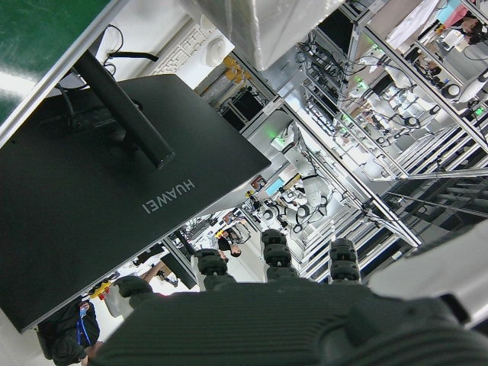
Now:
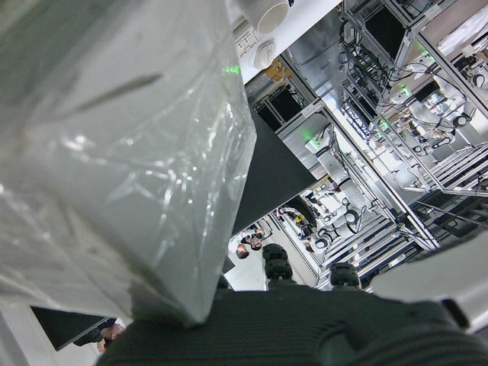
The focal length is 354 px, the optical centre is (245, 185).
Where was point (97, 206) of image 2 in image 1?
out of view
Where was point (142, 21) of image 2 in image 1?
out of view
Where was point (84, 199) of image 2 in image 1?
out of view
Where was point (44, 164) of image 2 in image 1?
out of view
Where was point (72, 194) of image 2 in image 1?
out of view
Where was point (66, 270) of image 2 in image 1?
out of view
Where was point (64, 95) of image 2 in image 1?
out of view
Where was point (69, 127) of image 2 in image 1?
out of view
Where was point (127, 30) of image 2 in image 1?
out of view
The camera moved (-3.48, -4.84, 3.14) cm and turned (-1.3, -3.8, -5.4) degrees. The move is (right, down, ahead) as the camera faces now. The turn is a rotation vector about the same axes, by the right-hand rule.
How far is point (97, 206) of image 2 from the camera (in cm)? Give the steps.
In image 1: out of view, so can't triangulate
Estimated depth ≈ 8.0 cm
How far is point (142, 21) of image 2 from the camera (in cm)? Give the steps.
In image 1: out of view, so can't triangulate
Estimated depth ≈ 10.5 cm
